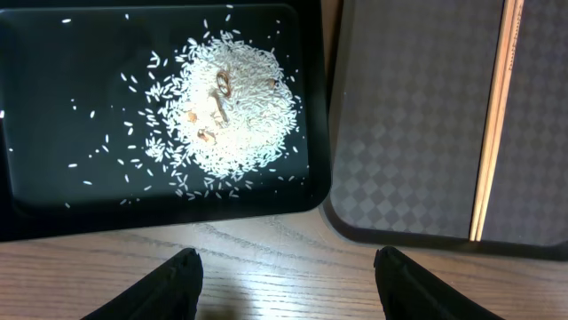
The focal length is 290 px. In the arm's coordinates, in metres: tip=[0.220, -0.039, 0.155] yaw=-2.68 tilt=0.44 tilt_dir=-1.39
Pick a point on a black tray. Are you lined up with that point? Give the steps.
Black tray: pixel (64, 60)
Spot straight below the gripper: (259, 191)
Error right in the picture ~ -0.164 m
Error up in the picture ~ 0.110 m
Picture right, in the arm's axes = (cos(yaw), sin(yaw)) = (cos(-2.68), sin(-2.68)) = (-0.895, -0.445)
Picture up, in the arm's axes = (-sin(yaw), cos(yaw)) = (0.445, -0.895)
Move = error right * picture right + error up * picture up = -0.164 * (-0.895, -0.445) + 0.110 * (0.445, -0.895) = (0.196, -0.025) m
Goal = tip + move = (0.220, -0.039) + (0.196, -0.025) = (0.416, -0.064) m
Length of the move = sqrt(0.196**2 + (-0.025)**2) = 0.198 m
Lined up (within 0.02 m)? 0.198 >= 0.02, so no
